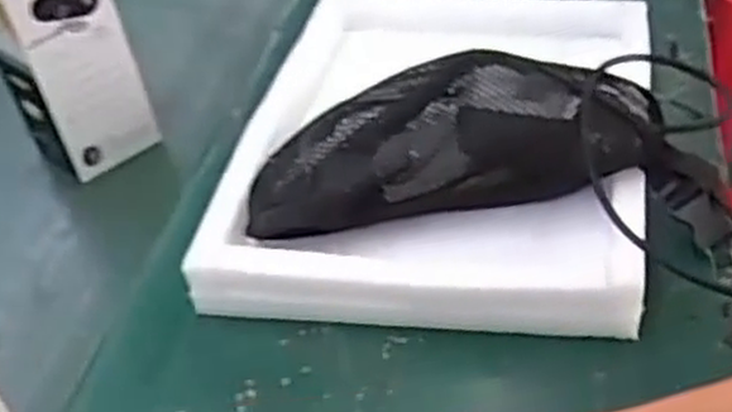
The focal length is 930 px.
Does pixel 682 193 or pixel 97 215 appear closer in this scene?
pixel 682 193

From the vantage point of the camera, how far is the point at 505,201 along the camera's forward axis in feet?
2.083

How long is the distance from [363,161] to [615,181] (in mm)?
168

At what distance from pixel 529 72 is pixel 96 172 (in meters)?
0.366

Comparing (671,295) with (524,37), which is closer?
(671,295)

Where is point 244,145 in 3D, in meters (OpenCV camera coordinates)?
(-0.085, -0.042, 0.693)

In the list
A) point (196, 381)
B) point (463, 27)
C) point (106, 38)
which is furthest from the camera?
point (463, 27)

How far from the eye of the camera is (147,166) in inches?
31.42

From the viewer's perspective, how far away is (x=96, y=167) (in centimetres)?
78.1

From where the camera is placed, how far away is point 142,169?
2.608ft

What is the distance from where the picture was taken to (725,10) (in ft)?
4.527

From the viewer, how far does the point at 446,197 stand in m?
0.625

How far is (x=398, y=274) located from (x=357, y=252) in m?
0.044

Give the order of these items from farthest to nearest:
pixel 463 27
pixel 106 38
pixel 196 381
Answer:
pixel 463 27 → pixel 106 38 → pixel 196 381

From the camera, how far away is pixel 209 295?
2.000ft

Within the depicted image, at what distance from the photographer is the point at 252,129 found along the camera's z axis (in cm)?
70.3

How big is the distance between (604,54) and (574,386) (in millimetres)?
375

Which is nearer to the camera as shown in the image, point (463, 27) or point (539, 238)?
point (539, 238)

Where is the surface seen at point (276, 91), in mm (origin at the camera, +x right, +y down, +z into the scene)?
(-66, -86, 731)

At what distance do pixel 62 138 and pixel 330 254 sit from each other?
0.275 meters

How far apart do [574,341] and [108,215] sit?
1.295 ft

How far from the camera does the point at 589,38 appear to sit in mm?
805

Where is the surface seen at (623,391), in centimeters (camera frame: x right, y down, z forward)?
(15.1, 10.9, 52.9)
